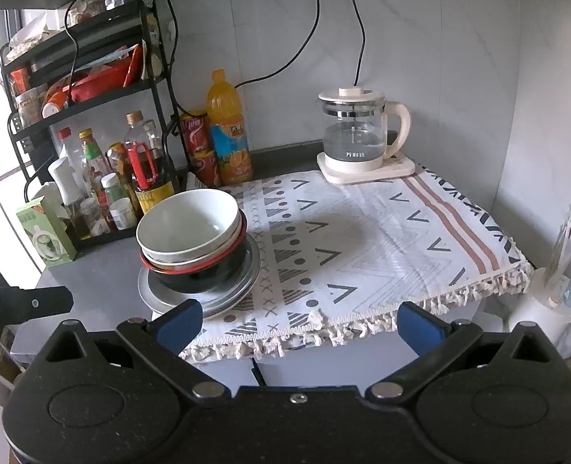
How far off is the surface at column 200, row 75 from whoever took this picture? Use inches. 26 in.
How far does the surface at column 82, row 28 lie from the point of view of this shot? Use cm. 41 cm.
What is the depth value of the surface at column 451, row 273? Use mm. 443 mm.
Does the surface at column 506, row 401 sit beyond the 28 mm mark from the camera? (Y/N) Y.
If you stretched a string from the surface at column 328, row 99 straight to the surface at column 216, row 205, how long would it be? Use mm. 351 mm.
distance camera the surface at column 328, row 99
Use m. 0.61 m.
